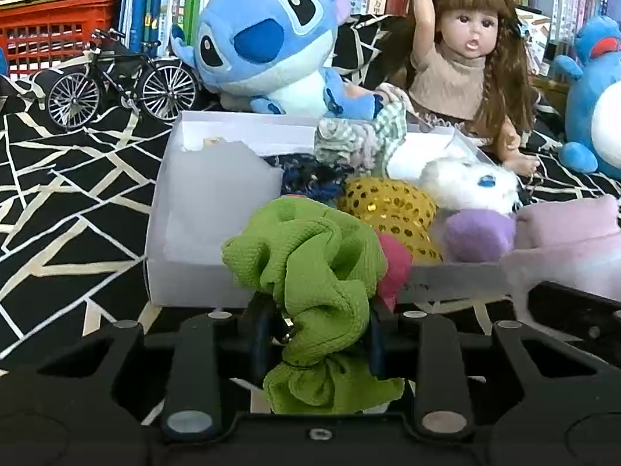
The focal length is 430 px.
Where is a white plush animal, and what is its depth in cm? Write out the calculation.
Pixel: (456, 183)
Endpoints: (467, 209), (471, 160)
Apparent size = sqrt((471 - 467)^2 + (209 - 160)^2) = 49 px
Physical size: about 3.7 cm
Distance from the camera = focal length * physical size / apparent size = 430 * 3.7 / 49 = 32.5 cm
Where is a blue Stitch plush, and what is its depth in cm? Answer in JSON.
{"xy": [262, 41], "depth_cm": 37.3}
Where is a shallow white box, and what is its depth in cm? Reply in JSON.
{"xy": [175, 282], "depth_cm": 22.5}
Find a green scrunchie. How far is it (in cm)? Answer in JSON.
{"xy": [301, 251], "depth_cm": 13.1}
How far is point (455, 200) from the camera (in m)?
0.32
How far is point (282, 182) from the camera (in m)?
0.30
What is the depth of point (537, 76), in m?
0.60
